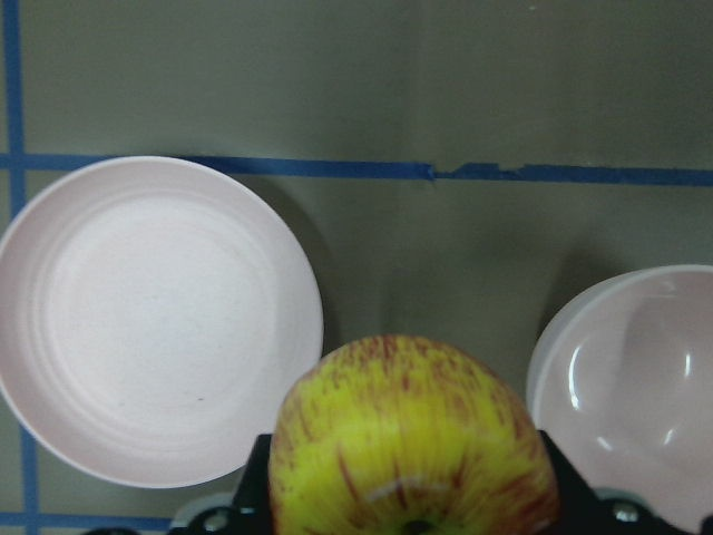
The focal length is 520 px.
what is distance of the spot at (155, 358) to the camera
~32.9 cm
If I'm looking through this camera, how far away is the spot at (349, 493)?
~11.8 cm
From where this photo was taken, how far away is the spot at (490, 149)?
~31.5 cm
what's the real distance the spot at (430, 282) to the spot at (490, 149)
~8.9 cm
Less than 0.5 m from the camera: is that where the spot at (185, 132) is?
yes
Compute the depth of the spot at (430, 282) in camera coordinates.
~32.6 cm
